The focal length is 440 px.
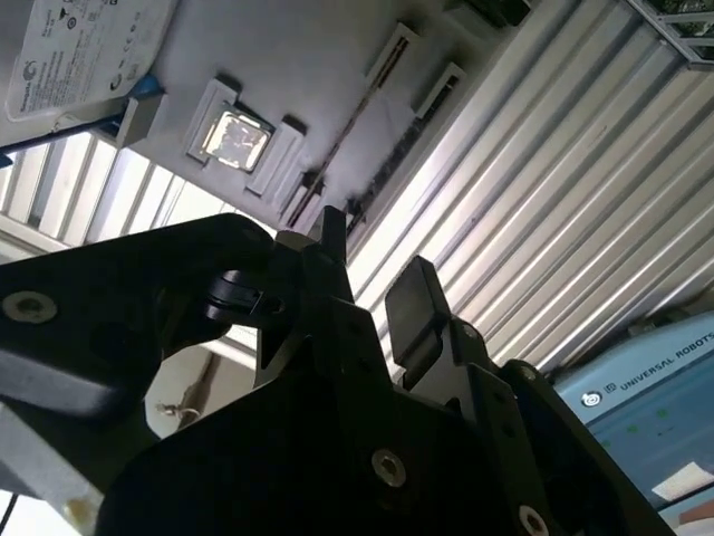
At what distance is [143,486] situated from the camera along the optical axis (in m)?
0.05

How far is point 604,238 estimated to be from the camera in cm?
33.5

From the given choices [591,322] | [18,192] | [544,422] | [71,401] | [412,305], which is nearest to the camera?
[71,401]

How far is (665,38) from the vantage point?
265 millimetres

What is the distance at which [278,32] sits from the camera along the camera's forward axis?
260 mm

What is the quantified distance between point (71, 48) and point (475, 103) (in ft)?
0.74

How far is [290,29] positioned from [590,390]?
0.35 m

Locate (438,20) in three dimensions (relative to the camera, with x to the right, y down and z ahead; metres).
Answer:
(0.049, -0.145, 0.257)

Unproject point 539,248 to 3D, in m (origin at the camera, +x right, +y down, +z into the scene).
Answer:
(0.141, -0.014, 0.339)

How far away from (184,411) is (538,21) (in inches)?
20.35

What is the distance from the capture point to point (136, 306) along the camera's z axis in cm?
7.6

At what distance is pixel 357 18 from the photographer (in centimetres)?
25.7

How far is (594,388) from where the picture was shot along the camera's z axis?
36.5 cm

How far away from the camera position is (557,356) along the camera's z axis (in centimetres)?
39.0

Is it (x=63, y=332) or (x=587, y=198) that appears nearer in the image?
(x=63, y=332)

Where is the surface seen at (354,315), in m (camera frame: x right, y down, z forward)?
(0.000, 0.010, 0.092)

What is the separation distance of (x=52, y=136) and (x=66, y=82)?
0.03 m

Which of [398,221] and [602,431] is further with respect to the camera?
[602,431]

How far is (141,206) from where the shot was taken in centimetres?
32.1

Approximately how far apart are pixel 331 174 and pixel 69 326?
0.25 meters

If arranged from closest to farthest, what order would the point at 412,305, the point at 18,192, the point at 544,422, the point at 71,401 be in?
1. the point at 71,401
2. the point at 544,422
3. the point at 412,305
4. the point at 18,192
